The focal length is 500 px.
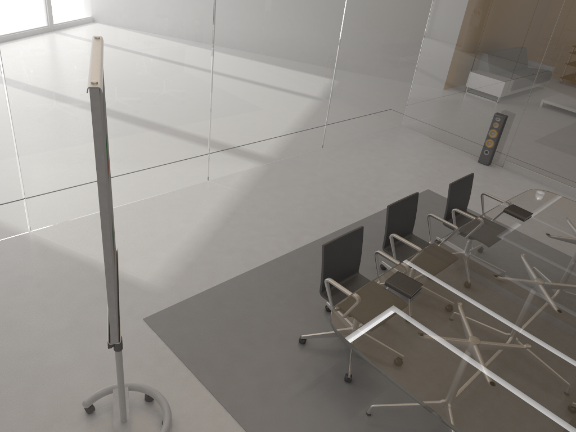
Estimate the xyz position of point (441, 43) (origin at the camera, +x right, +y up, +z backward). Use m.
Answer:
(2.16, 2.44, -7.04)

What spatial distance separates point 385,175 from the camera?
621 cm

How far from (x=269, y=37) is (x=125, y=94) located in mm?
1690

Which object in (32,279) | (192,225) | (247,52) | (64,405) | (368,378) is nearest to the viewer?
(64,405)

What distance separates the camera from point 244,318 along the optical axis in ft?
12.2

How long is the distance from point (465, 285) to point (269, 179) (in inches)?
119

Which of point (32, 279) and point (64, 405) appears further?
point (32, 279)

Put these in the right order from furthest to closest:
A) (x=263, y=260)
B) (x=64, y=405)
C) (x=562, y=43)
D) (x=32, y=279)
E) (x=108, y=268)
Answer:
(x=562, y=43), (x=263, y=260), (x=32, y=279), (x=64, y=405), (x=108, y=268)

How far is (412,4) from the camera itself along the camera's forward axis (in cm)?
668

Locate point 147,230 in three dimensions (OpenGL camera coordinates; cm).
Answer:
(-128, -14, -456)

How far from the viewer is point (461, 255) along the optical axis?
3488mm

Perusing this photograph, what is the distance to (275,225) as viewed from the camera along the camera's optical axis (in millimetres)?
4904

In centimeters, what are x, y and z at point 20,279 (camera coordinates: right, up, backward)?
(-204, -49, -380)

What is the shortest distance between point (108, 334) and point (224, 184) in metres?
3.55

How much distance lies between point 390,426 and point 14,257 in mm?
3128

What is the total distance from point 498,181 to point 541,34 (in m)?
1.85

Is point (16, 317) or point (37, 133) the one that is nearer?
point (16, 317)

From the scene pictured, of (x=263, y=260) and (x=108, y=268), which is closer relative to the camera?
(x=108, y=268)

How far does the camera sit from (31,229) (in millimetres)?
4335

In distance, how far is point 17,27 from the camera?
140 inches

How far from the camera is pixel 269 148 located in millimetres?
5989

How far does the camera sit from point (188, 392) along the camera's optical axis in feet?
10.2

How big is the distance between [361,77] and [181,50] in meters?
2.85
